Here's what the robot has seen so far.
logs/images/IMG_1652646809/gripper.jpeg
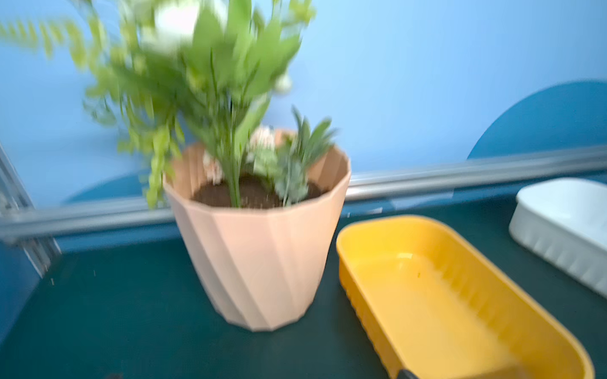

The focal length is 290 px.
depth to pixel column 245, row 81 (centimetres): 22.5
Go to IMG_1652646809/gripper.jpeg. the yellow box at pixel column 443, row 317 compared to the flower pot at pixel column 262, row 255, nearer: flower pot
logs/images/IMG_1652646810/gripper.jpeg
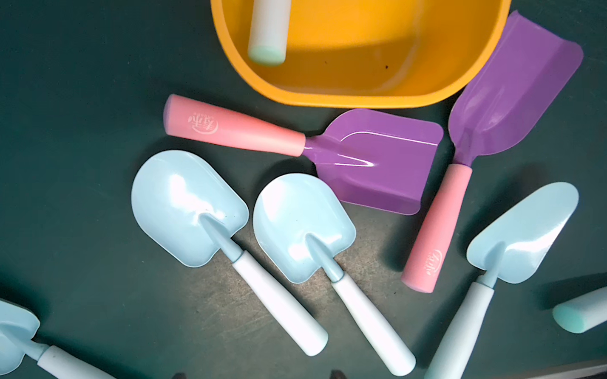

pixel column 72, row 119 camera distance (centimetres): 19.4
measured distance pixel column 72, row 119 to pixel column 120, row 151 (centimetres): 4.0
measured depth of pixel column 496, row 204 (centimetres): 28.9
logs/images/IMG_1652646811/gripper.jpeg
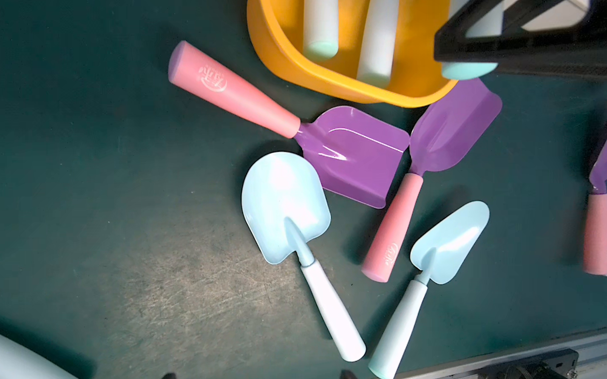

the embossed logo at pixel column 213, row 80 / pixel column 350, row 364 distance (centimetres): 30.7
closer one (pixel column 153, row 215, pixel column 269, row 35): pixel column 269, row 35
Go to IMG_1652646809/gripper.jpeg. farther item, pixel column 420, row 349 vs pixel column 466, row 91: pixel column 466, row 91
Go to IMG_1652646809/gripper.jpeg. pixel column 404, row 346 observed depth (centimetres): 32.6
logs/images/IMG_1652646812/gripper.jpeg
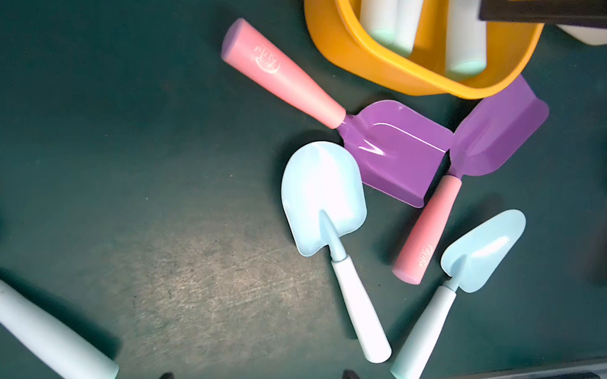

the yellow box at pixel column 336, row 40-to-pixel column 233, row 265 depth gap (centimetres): 3.7
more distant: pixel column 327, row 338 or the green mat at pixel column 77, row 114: pixel column 327, row 338
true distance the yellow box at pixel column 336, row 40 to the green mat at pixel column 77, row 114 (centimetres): 17.6
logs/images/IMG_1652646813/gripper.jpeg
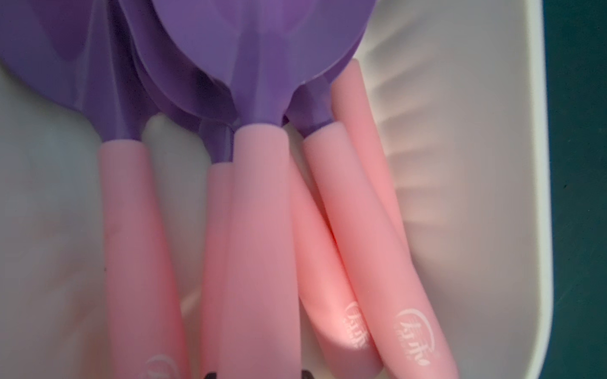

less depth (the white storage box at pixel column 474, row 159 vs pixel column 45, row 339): pixel column 45, row 339
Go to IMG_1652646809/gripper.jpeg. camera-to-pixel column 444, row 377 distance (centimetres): 30.4
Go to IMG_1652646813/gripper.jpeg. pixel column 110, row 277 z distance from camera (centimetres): 8.4
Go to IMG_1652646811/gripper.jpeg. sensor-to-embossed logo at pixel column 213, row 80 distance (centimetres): 18.6
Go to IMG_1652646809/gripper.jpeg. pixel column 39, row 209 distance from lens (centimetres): 36.0
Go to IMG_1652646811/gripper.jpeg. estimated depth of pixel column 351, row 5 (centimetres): 25.1
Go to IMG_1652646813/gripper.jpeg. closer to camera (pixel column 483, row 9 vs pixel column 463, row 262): pixel column 483, row 9
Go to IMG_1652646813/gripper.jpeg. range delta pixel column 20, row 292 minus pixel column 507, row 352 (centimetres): -4.5
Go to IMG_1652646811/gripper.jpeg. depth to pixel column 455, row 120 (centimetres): 31.0
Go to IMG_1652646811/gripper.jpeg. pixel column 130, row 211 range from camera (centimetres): 19.8
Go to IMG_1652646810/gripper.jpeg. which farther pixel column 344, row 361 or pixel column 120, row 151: pixel column 344, row 361
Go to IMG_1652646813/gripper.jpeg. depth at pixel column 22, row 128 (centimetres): 8.4
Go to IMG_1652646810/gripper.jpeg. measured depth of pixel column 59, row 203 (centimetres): 20.2
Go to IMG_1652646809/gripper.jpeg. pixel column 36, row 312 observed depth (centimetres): 31.1
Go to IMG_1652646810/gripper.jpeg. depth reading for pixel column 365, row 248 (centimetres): 26.9
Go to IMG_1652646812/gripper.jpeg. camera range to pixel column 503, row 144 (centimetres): 31.3
